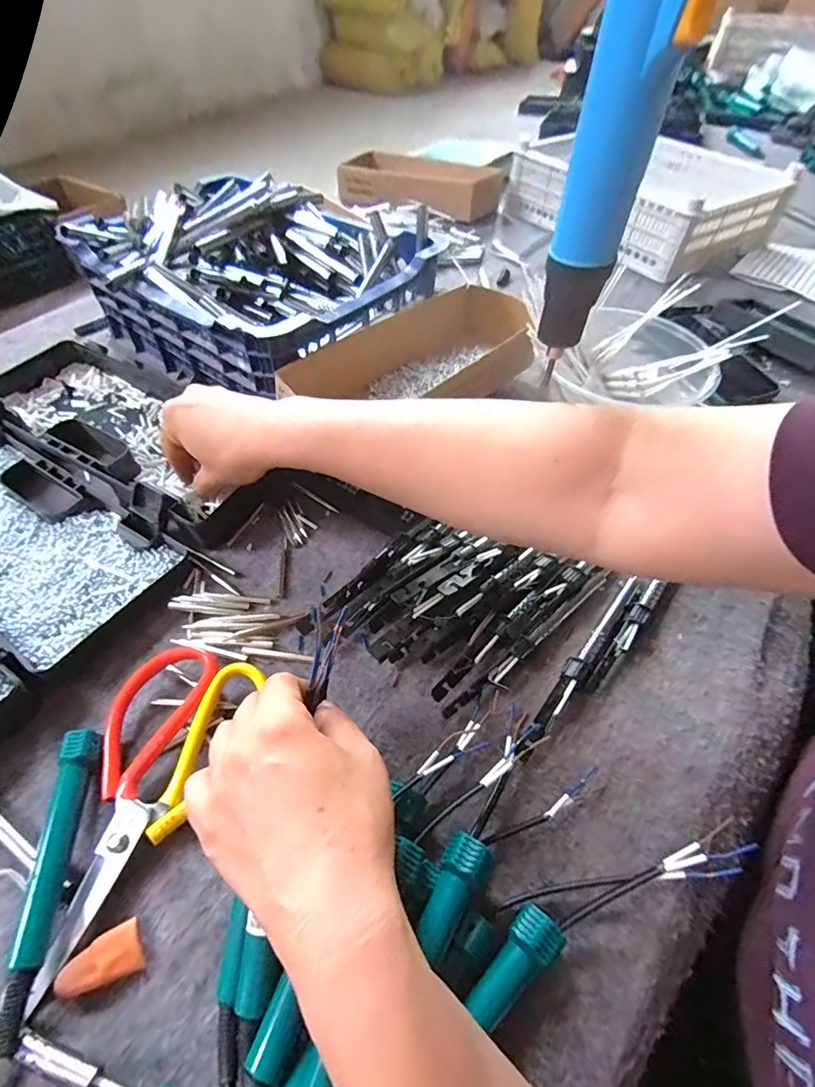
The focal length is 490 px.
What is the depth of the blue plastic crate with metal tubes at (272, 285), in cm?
54.8
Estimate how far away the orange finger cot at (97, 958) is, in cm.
25.2
